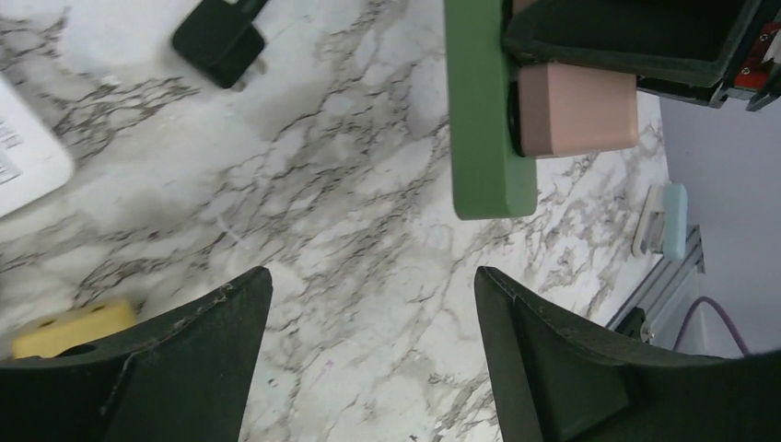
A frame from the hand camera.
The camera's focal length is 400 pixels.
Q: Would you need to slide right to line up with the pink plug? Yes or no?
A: Yes
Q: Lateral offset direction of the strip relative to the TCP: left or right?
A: right
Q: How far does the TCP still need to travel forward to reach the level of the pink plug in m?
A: 0.058
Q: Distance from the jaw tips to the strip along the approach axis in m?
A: 0.072
